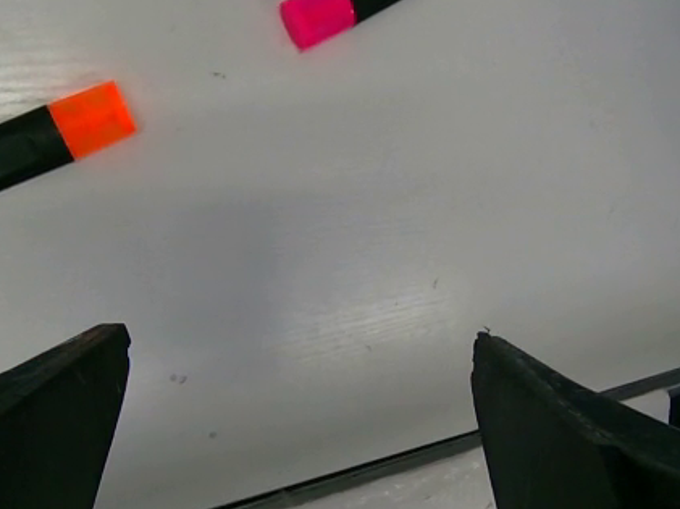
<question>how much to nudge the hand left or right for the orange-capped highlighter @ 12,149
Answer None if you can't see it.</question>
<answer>left by 131mm</answer>
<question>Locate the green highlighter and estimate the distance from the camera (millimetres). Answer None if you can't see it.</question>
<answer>None</answer>
